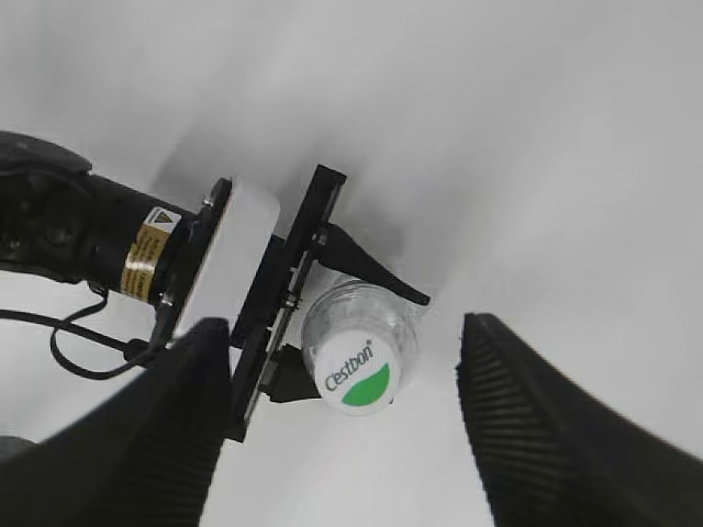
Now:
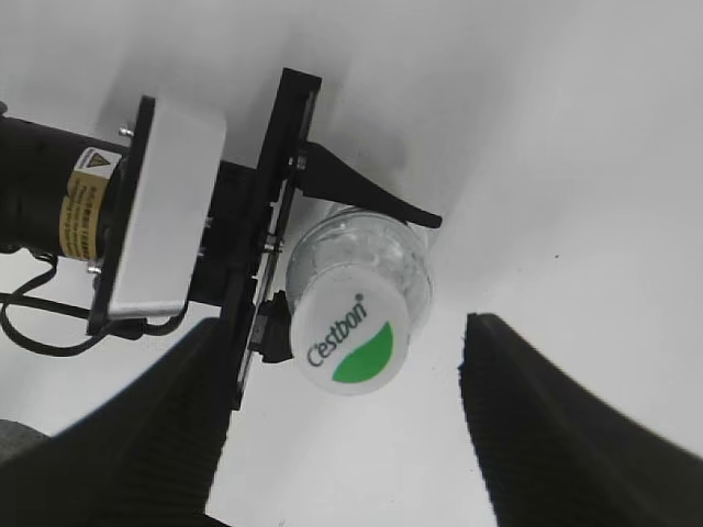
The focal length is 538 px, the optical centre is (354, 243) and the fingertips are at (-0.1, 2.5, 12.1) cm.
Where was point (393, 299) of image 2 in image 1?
[392, 348]
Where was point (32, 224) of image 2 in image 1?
[104, 263]
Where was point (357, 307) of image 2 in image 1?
[366, 349]
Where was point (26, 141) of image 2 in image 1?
[108, 196]
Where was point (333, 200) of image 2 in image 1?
[346, 272]
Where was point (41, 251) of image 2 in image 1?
[97, 286]
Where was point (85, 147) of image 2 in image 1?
[153, 206]
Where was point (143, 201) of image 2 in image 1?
[211, 260]
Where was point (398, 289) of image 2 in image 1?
[395, 342]
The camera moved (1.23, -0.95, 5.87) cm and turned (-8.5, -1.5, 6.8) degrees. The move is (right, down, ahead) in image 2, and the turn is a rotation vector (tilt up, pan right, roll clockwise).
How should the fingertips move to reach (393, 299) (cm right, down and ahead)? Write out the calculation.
In image 1: (392, 348)
Lens distortion: small
Corrected for the turn = (392, 348) rotated by (8.5, 1.5, -6.8) degrees = (413, 261)
Disparity in y = 261 - 299 = -38 px
Pixels from centre = 261 - 243 = 18 px
Depth = (focal length * move down - pixels from centre * move ahead) / disparity = (538 * (-0.95) - 18 * 5.87) / (-38) = (-511.1 - 105.66) / (-38) = -616.76 / (-38) = 16.2 cm
Right of the camera = (x - centre x) * depth / focal length = (393 - 354) * 16.2 / 538 = 1.2 cm
Down from the camera = (y - centre y) * depth / focal length = (299 - 243) * 16.2 / 538 = 1.7 cm
From the fingertips = (right, down, depth) - fingertips = (1.2, 1.7, 16.2) - (-0.1, 2.5, 12.1) = (1.3, -0.8, 4.1) cm
Would the fingertips close on that exact spot? no
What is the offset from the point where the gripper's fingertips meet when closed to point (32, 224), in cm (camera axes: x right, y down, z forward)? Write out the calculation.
In image 1: (104, 263)
Lens distortion: small
Corrected for the turn = (104, 263) rotated by (8.5, 1.5, -6.8) degrees = (120, 212)
Disparity in x = 120 - 32 = 88 px
Pixels from centre = 120 - 354 = -234 px
Depth = (focal length * move right - pixels from centre * move ahead) / disparity = (538 * 1.23 - (-234) * 5.87) / 88 = (661.74 - (-1373.58)) / 88 = 2035.32 / 88 = 23.1 cm
Right of the camera = (x - centre x) * depth / focal length = (32 - 354) * 23.1 / 538 = -13.8 cm
Down from the camera = (y - centre y) * depth / focal length = (224 - 243) * 23.1 / 538 = -0.8 cm
From the fingertips = (right, down, depth) - fingertips = (-13.8, -0.8, 23.1) - (-0.1, 2.5, 12.1) = (-13.7, -3.3, 11.0) cm
Would the fingertips close on that exact spot? no
